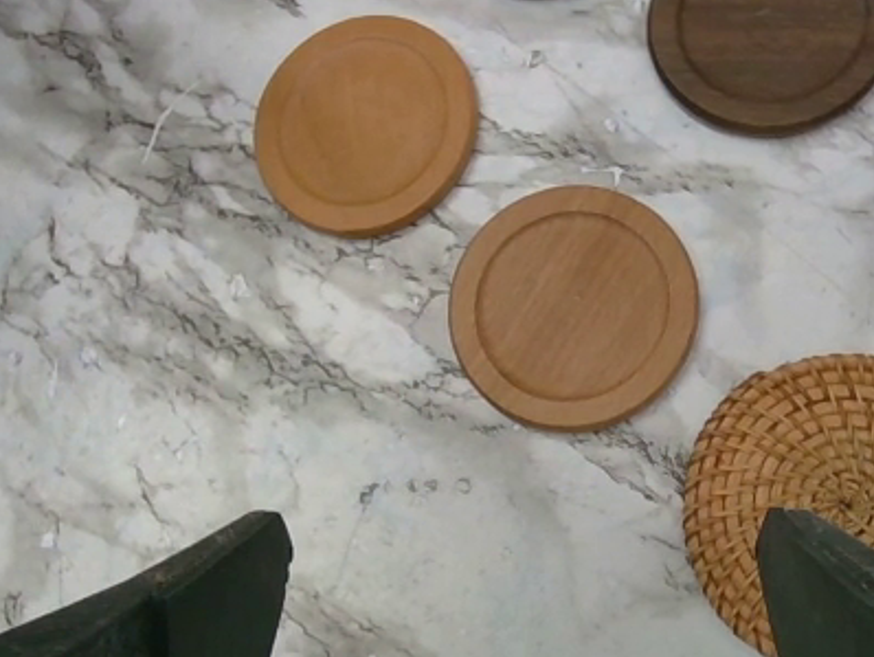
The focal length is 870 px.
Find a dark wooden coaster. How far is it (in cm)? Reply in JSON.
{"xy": [774, 14], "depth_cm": 31.5}
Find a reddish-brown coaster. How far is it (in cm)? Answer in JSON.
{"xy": [370, 113], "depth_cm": 33.4}
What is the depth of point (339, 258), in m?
0.333
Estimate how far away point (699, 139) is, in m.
0.318
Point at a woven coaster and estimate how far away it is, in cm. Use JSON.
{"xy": [861, 442], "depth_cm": 28.8}
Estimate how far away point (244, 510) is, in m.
0.323
